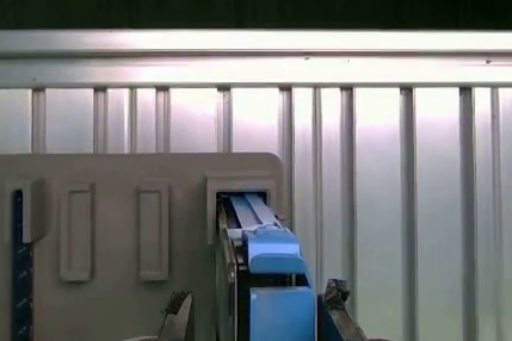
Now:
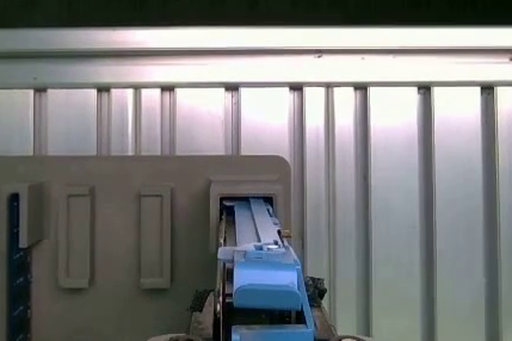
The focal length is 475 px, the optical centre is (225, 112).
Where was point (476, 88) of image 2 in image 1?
[455, 89]
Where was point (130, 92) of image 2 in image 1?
[126, 92]
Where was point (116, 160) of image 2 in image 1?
[115, 157]
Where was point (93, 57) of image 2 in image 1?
[91, 58]
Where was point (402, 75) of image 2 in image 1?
[386, 77]
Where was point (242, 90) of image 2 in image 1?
[234, 90]
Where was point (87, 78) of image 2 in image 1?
[85, 78]
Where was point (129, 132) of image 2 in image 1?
[125, 131]
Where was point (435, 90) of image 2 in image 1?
[416, 90]
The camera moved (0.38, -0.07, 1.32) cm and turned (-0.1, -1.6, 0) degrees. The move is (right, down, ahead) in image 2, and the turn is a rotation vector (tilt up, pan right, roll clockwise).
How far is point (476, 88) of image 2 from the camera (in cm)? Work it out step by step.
In image 1: (455, 89)
Lens distortion: small
Corrected for the turn = (455, 89) rotated by (0.1, 1.6, 0) degrees = (472, 88)
Disparity in x = 472 − 476 = -4 px, too small to triangulate
Estimated depth ≈ 29.3 cm
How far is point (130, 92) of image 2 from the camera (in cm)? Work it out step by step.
In image 1: (126, 92)
Lens distortion: small
Corrected for the turn = (126, 92) rotated by (0.1, 1.6, 0) degrees = (140, 91)
Disparity in x = 140 − 130 = 10 px
Pixels from centre = 140 − 225 = -85 px
Depth = (focal length × move right − pixels from centre × move ahead) / disparity = (475 × 0.38 − (-85) × 1.32) / 10 = (180.5 − (-112.2)) / 10 = 292.7 / 10 = 29.3 cm
